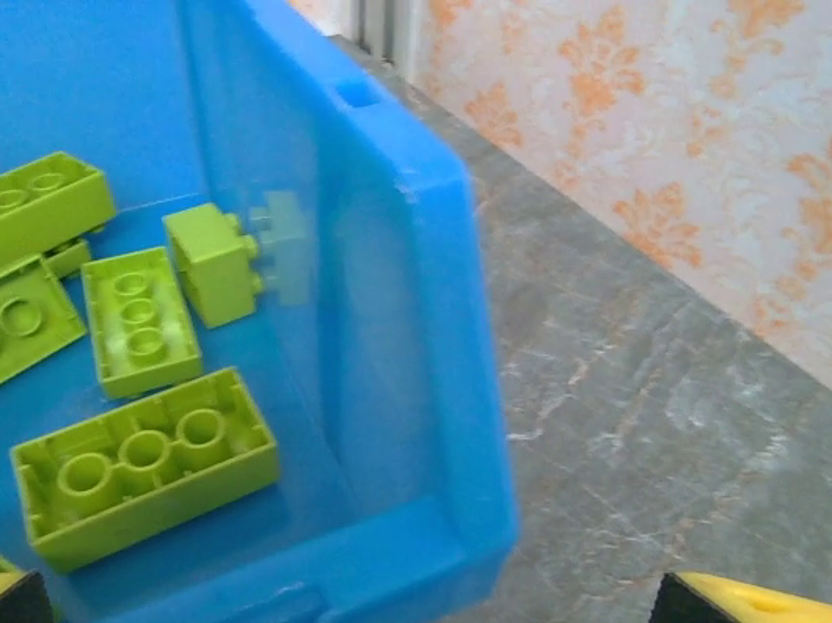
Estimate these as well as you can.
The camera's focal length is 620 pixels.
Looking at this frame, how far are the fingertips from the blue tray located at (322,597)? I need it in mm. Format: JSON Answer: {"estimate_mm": 9}
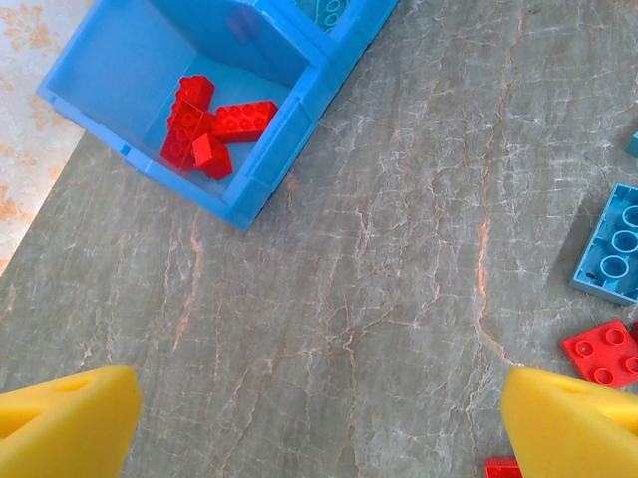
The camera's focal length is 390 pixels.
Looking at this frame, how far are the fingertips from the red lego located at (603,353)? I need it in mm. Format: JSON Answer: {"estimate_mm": 200}
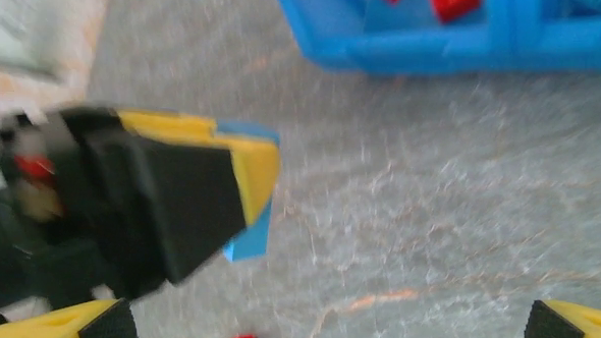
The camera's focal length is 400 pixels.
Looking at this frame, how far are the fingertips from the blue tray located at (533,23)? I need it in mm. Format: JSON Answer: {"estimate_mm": 193}
